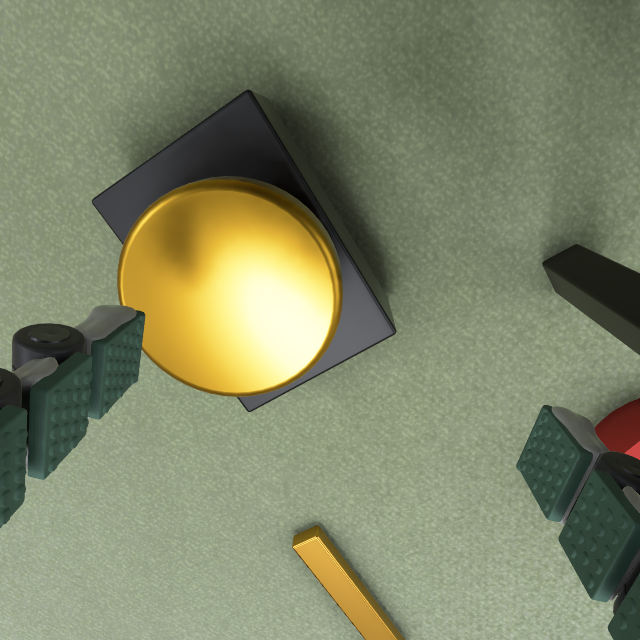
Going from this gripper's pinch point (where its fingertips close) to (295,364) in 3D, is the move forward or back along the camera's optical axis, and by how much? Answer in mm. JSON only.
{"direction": "forward", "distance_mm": 57}

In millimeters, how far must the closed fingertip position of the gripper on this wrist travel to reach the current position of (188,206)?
90

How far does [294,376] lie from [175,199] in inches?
3.26

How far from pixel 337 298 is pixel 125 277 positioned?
8.3cm

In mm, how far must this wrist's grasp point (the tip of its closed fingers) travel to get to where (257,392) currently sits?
71

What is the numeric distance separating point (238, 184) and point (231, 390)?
84 millimetres

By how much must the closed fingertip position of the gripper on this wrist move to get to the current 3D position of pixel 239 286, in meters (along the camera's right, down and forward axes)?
(-0.036, -0.034, 0.046)

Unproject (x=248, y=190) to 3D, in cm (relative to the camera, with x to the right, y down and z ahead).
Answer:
(-2.6, -4.7, 18.2)

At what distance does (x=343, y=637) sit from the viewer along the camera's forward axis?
1.297 ft

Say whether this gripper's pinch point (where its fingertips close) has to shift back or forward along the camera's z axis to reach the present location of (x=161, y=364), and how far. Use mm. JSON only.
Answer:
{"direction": "forward", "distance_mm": 60}

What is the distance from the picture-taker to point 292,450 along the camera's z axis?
338mm

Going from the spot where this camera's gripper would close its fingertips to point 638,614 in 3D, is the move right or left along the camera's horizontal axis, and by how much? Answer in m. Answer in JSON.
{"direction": "right", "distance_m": 0.055}

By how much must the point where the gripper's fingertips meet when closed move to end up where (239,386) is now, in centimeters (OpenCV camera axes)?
(-3.9, 0.7, 6.2)

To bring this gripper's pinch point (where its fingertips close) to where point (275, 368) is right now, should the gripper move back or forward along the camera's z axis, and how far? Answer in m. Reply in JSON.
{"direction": "forward", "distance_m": 0.058}

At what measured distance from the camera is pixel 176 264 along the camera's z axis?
0.632 feet

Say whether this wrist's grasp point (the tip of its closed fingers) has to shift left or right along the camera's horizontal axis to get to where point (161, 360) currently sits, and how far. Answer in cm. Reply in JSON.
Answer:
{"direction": "left", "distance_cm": 7.1}

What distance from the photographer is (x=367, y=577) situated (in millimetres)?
373

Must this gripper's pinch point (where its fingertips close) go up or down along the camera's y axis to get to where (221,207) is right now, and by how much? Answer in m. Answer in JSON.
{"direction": "up", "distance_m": 0.062}

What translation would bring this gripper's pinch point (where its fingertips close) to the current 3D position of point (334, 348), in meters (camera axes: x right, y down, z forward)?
(0.002, -0.007, 0.103)

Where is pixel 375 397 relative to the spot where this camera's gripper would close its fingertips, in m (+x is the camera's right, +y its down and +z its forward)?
(0.030, 0.029, 0.173)
